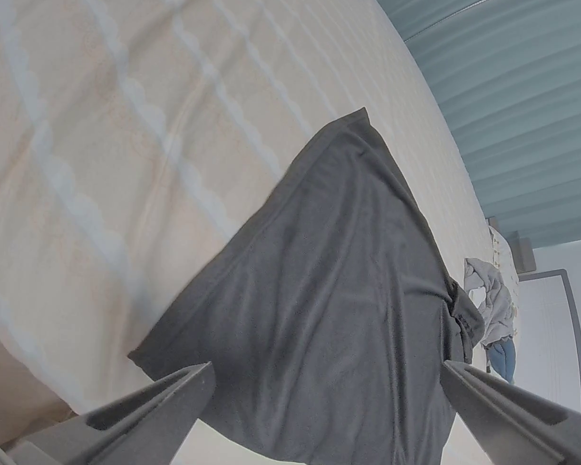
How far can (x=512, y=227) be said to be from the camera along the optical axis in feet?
4.623

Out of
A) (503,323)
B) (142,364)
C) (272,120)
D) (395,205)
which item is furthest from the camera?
(503,323)

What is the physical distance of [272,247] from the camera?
7.81 inches

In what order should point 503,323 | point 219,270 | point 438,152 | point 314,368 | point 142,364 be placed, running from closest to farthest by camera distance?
1. point 142,364
2. point 219,270
3. point 314,368
4. point 503,323
5. point 438,152

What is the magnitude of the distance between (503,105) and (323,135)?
4.947 feet

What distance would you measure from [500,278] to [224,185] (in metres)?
0.829

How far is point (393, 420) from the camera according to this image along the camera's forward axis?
24.3cm

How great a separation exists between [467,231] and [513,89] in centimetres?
103.9

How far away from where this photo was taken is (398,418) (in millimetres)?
251

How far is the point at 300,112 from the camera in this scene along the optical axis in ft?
0.887

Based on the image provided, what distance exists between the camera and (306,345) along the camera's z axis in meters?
0.194

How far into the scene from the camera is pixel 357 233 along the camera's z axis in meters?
0.278

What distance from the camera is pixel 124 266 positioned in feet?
0.438

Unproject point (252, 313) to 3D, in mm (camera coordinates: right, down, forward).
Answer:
(-28, 58, 172)

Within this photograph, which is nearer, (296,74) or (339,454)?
(339,454)

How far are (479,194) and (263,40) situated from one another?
1745 millimetres

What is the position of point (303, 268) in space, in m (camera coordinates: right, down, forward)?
(0.011, 0.031, 0.213)

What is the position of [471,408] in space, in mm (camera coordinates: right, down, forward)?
(57, 57, 55)

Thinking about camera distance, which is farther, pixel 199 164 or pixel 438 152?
pixel 438 152

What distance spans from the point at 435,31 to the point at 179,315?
1687 millimetres

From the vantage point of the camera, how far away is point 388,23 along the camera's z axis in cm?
83.7

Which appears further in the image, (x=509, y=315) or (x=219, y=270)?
(x=509, y=315)

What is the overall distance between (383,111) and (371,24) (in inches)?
18.46
